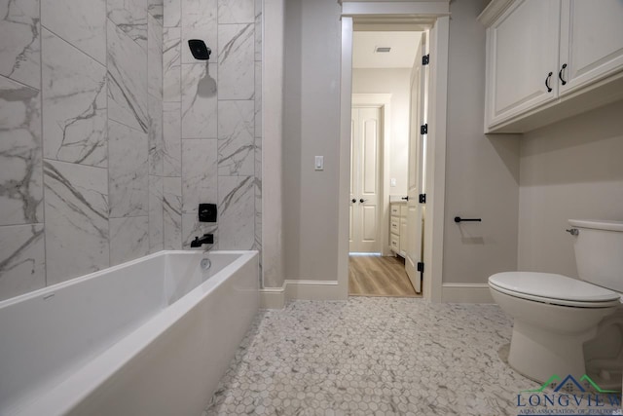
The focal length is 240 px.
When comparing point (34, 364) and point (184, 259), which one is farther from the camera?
point (184, 259)

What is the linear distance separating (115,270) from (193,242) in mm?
431

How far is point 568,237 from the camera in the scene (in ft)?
4.89

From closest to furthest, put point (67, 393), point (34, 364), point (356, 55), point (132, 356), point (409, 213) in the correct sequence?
point (67, 393), point (132, 356), point (34, 364), point (409, 213), point (356, 55)

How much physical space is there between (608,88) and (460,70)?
92cm

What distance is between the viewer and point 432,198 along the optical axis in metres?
1.84

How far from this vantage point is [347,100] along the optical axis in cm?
183

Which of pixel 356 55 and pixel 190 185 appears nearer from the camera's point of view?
pixel 190 185

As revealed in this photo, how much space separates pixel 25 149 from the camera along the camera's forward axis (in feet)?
3.05

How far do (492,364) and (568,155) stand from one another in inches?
52.3

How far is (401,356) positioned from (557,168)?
1.55 m

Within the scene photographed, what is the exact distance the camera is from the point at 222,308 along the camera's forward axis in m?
1.07

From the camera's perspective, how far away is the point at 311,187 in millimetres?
1883

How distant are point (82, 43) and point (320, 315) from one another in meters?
1.99

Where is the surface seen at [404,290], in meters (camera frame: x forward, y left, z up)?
(2.11, -0.82, -0.73)

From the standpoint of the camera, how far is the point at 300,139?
1865 mm

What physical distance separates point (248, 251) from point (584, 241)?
6.20ft

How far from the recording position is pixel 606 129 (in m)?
1.27

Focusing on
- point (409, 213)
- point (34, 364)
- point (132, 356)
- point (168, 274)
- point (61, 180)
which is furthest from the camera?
point (409, 213)

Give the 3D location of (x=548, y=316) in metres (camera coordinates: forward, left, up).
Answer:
(0.98, -0.98, -0.45)

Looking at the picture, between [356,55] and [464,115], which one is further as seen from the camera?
[356,55]

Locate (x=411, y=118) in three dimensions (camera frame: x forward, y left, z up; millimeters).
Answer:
(2348, -981, 880)

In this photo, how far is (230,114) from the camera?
1.72m
